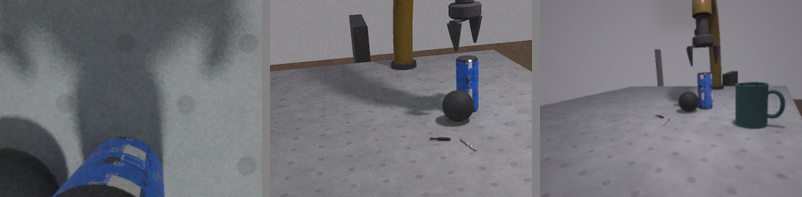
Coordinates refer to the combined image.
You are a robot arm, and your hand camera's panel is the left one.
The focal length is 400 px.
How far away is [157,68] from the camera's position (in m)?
0.272

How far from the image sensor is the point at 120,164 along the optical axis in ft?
0.598

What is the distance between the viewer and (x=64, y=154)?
27.9 centimetres

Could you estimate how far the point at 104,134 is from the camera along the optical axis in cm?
27.6

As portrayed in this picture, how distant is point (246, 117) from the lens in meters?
0.269

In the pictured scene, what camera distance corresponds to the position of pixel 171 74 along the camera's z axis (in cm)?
27.1

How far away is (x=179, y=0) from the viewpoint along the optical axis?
0.882ft

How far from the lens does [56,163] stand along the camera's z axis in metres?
0.279
